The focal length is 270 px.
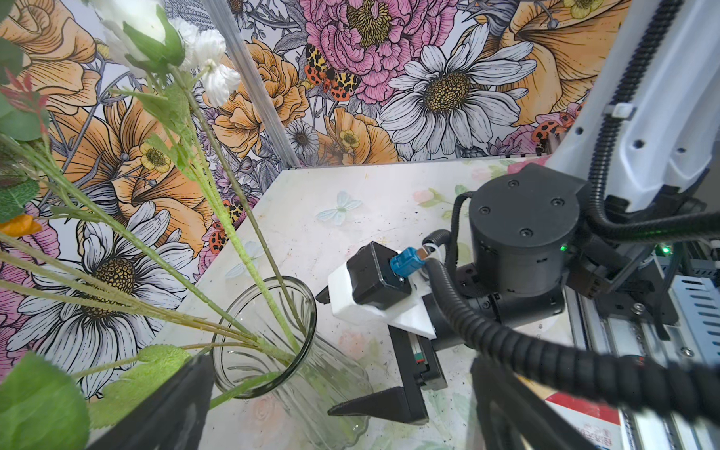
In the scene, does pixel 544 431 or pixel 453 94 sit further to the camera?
pixel 453 94

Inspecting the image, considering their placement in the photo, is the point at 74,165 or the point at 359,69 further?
the point at 359,69

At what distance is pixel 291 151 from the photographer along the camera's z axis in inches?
35.29

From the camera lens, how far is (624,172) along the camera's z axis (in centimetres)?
18.4

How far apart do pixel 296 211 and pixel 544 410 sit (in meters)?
0.664

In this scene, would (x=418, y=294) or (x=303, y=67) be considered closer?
(x=418, y=294)

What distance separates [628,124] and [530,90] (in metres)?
0.490

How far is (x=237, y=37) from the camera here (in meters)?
0.674

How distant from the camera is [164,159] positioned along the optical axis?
1.820ft

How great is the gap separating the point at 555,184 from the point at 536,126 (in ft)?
1.880

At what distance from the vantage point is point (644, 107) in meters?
0.174

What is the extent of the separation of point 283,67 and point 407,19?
1.121 ft

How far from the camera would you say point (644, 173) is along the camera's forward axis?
183mm

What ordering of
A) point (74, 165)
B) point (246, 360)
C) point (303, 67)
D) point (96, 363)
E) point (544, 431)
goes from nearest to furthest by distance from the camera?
point (544, 431), point (246, 360), point (74, 165), point (96, 363), point (303, 67)

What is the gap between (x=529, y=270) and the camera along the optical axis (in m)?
0.164

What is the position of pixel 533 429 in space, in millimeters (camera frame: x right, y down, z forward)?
(44, 49, 73)

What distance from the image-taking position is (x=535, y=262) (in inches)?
6.18

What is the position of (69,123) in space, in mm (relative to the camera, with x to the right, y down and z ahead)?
(-493, -161, 417)

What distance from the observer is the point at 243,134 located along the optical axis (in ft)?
2.463

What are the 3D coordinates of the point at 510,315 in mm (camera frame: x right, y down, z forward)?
(116, 66, 219)

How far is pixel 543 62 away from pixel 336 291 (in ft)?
2.055

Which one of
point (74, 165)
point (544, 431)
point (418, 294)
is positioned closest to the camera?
point (544, 431)

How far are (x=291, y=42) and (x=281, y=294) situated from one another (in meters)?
0.638
